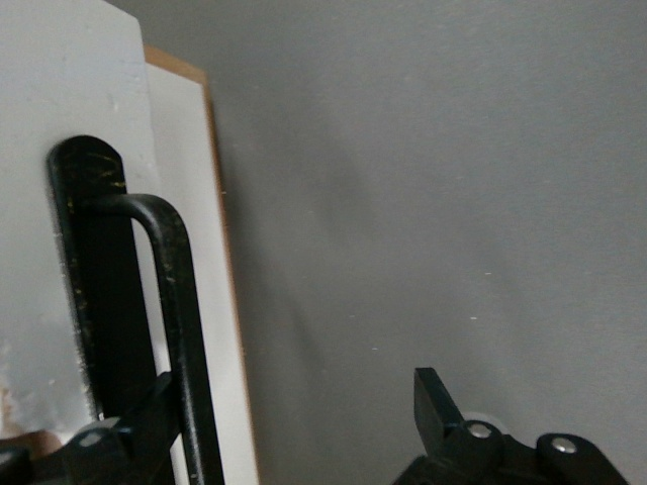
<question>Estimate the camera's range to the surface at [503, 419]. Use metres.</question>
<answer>0.270 metres</answer>
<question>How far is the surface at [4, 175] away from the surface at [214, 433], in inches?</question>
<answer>4.1 inches</answer>
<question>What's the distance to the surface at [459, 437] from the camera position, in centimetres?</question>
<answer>10.4 centimetres</answer>
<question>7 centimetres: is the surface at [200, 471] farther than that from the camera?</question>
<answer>yes</answer>
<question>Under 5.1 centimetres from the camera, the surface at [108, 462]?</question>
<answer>no</answer>
